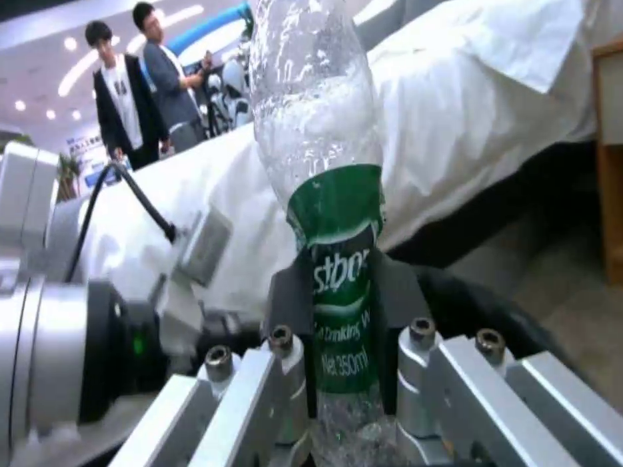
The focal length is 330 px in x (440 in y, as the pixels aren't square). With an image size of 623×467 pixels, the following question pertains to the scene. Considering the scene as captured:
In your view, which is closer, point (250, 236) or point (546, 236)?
point (250, 236)

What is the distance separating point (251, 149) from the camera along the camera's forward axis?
21.46 inches

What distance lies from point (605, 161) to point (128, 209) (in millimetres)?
981

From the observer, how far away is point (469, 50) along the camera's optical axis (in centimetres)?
65.7

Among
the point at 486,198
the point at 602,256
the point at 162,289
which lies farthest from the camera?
the point at 602,256

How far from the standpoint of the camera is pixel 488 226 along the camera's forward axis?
30.34 inches

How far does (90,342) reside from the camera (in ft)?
0.63

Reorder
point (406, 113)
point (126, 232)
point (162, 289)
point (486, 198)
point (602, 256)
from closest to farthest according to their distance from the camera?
1. point (162, 289)
2. point (126, 232)
3. point (406, 113)
4. point (486, 198)
5. point (602, 256)

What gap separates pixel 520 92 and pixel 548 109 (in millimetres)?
75

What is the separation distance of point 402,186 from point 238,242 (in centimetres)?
30.3

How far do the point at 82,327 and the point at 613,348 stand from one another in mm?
904

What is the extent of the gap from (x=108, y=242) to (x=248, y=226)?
0.667 ft

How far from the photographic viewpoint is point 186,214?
50.6 cm

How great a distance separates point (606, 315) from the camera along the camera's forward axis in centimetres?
73.8

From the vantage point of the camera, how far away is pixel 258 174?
0.54m

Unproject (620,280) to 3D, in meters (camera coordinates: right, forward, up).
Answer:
(0.753, 0.787, -0.085)

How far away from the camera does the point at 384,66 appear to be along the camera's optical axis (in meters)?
0.65

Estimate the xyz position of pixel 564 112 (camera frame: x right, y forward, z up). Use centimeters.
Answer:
(52.4, 66.8, 18.8)

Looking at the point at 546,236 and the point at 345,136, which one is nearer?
the point at 345,136

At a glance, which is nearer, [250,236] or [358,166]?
[358,166]

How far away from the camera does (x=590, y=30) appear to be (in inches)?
30.68

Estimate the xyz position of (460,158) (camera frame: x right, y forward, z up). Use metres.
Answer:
(0.290, 0.631, 0.110)

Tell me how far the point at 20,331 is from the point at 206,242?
0.11 metres
